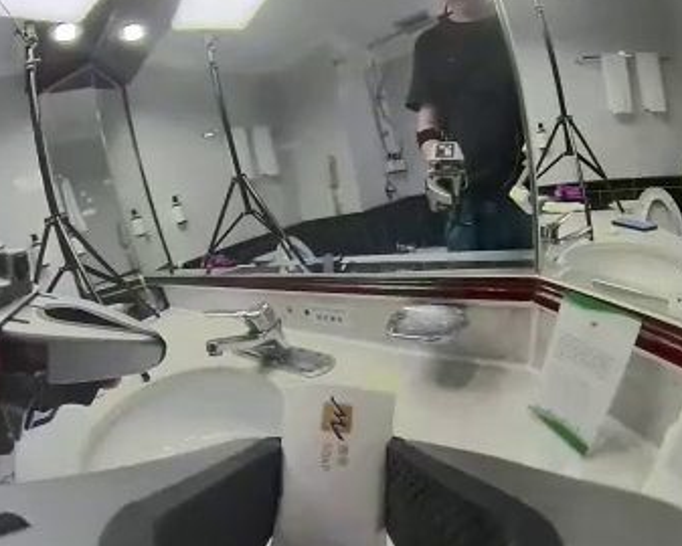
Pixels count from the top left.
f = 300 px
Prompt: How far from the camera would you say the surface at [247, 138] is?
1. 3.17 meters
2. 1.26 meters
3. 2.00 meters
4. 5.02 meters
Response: 3

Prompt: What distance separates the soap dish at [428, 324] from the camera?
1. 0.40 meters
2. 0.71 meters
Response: 1

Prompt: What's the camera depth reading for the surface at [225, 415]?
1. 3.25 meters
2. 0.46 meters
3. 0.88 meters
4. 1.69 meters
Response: 2

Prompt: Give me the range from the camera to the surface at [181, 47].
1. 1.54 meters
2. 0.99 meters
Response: 1

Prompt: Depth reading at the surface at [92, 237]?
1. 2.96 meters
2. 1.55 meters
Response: 2

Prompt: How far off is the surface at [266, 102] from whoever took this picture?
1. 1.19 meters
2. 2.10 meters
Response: 2

